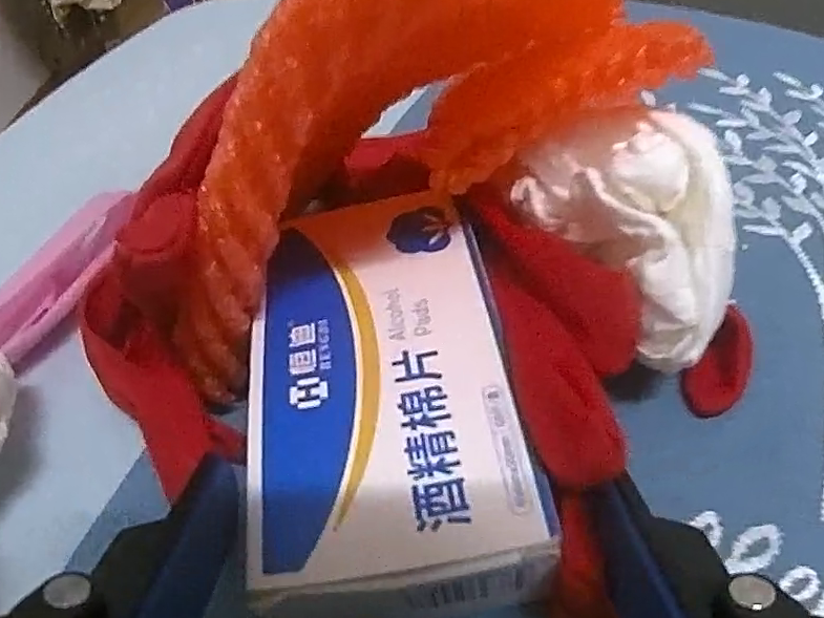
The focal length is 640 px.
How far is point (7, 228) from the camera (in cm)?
25.3
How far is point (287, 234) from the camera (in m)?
0.160
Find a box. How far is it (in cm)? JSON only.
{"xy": [395, 416], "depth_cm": 12.0}
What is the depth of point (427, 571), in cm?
10.0
